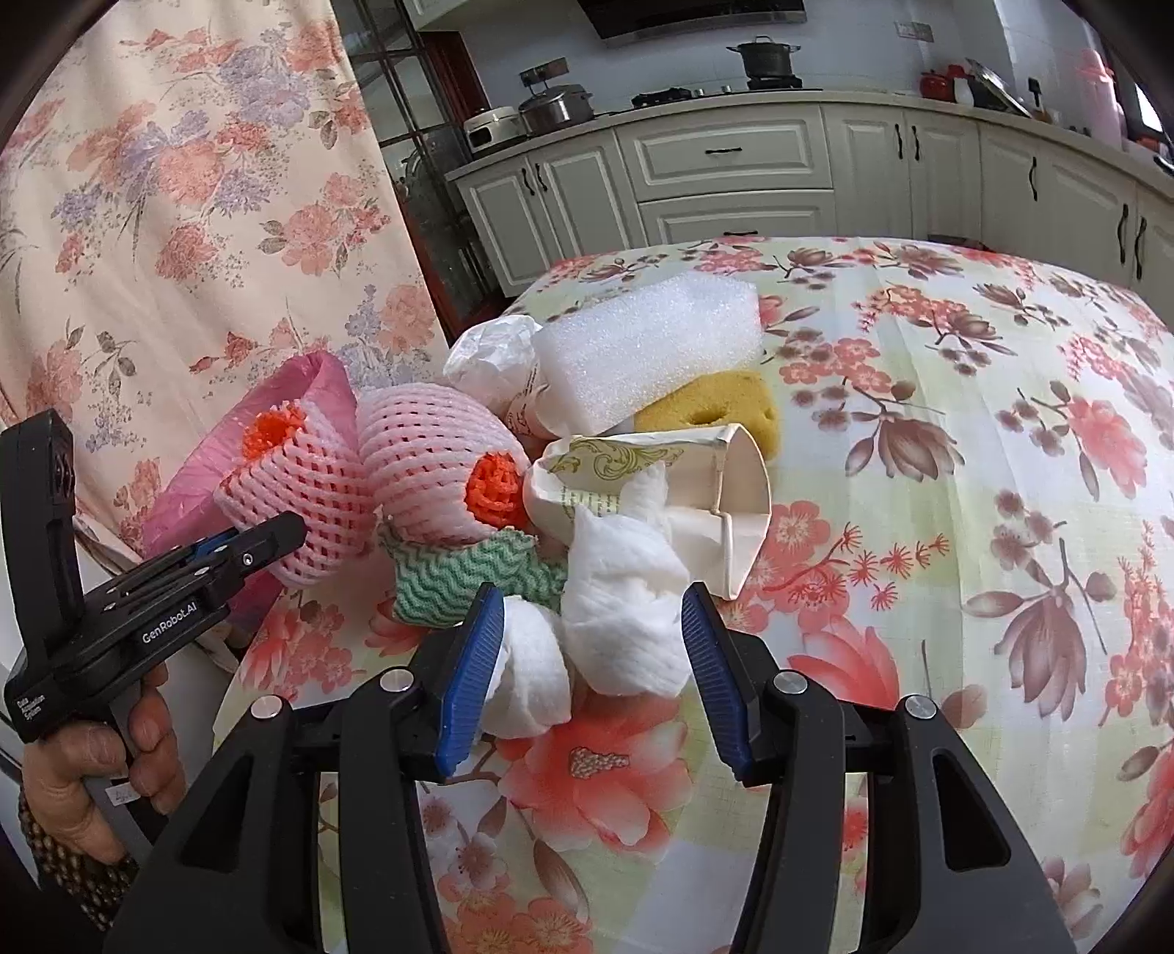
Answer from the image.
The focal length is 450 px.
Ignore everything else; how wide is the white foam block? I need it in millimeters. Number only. 50
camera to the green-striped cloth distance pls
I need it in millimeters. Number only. 182
